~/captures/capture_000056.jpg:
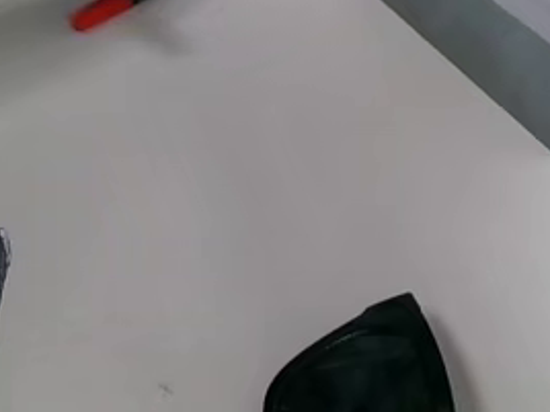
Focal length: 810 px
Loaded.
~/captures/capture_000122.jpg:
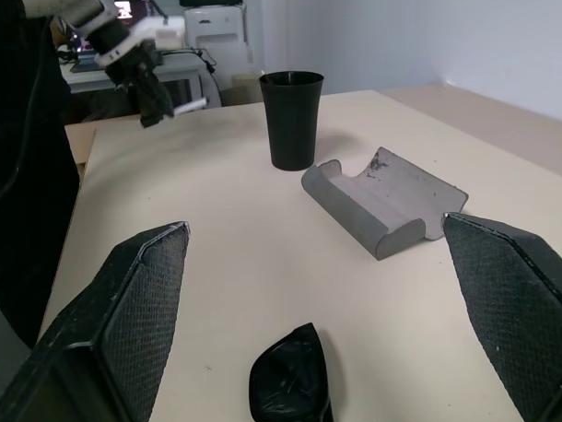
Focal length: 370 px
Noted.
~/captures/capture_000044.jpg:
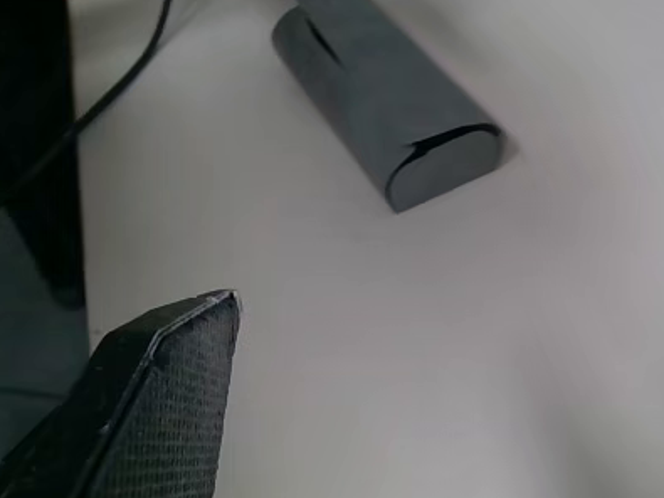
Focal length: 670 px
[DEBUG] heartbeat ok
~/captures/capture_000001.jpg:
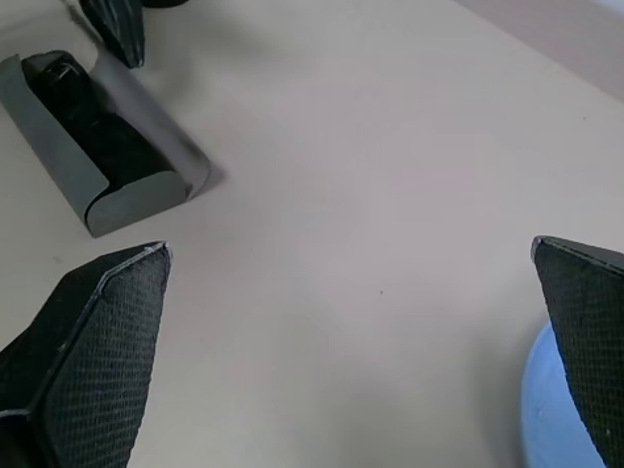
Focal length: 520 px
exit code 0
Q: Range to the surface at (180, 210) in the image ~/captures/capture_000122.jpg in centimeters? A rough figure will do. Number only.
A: 42
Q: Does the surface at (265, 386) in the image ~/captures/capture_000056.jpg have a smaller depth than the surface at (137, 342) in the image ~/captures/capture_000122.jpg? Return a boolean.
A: false
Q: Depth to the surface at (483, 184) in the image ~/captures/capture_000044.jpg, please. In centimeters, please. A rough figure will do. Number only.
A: 31
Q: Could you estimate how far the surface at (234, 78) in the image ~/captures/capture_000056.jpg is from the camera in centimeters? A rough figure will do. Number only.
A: 37
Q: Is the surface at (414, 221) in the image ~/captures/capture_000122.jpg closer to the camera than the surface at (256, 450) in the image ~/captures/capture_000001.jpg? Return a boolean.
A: false
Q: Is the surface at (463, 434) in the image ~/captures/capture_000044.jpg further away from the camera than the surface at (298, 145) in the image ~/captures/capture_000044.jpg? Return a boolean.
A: false
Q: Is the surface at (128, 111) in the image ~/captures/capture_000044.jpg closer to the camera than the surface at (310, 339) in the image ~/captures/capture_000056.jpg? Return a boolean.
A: false
